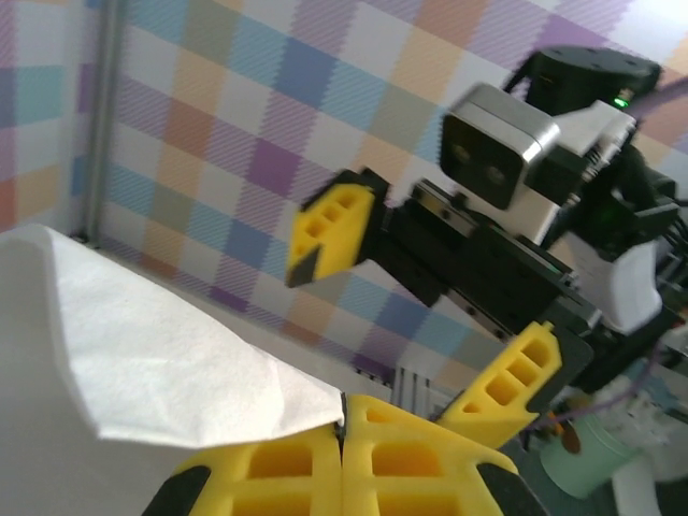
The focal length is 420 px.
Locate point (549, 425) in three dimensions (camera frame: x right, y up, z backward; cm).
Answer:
(42.9, -33.5, -84.6)

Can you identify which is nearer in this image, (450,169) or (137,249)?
(450,169)

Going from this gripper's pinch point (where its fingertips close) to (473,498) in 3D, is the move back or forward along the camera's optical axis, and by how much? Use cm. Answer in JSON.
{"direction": "back", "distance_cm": 3.8}

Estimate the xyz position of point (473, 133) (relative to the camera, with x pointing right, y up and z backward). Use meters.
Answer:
(0.056, 0.052, -0.175)

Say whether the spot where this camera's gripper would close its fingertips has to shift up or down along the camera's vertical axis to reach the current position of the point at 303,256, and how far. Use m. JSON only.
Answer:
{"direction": "up", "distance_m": 0.037}

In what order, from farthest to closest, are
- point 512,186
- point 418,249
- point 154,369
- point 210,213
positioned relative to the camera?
point 210,213, point 418,249, point 512,186, point 154,369

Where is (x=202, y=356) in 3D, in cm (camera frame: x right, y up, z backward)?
(-2.2, -1.6, -7.0)

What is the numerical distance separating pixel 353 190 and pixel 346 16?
1.808ft

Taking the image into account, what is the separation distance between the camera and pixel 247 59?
71.3cm

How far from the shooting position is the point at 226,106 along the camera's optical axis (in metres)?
0.757

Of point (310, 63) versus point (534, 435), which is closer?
point (310, 63)

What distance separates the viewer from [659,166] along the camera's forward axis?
2.279 ft

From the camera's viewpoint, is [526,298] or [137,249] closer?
[526,298]

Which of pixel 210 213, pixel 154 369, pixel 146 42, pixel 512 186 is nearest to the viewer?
pixel 154 369

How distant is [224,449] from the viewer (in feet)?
0.218

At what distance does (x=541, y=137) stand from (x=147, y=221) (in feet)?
2.894

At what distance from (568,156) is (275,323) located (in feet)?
2.738

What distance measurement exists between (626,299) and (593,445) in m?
0.517

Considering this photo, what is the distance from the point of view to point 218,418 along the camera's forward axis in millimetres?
64

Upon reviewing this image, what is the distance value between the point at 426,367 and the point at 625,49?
66.5cm

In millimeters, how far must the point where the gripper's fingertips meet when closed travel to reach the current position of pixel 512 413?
105

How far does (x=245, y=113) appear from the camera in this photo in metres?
0.756

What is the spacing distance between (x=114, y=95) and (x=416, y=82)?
1.806 feet

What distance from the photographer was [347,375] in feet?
2.774

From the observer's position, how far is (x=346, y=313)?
2.951ft

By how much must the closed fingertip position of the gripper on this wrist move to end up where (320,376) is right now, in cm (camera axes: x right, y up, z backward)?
(-3.4, -19.2, -72.5)

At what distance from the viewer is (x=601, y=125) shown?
18.4 cm
